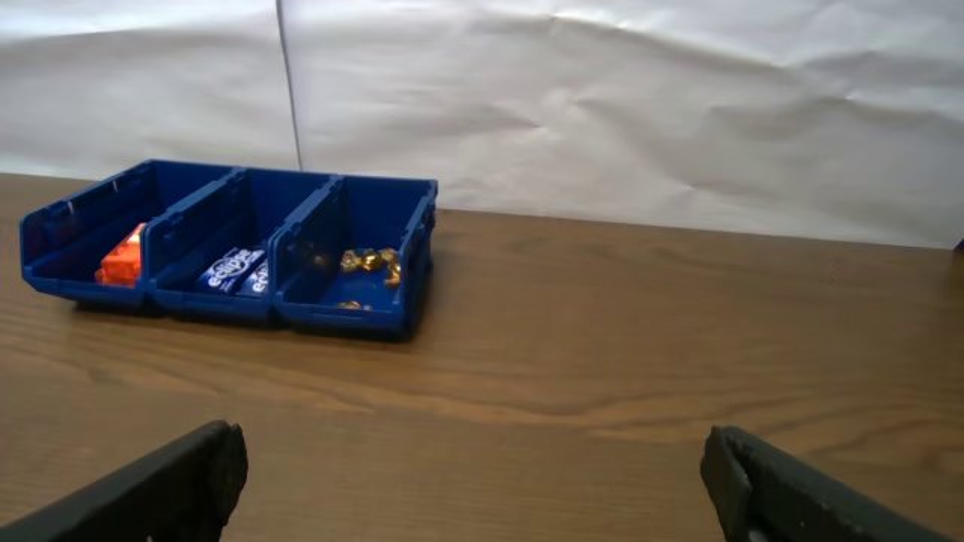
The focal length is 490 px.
Q: Exercise: find the lateral displacement from the fingertips to the blue plastic tray located at [213, 210]. Use centimetres. Round it.
A: Left 24 centimetres
Q: how far is the blue plastic tray located at [213, 210] in front of gripper along the direction its pointing
Use centimetres. Round it.
A: 33 centimetres
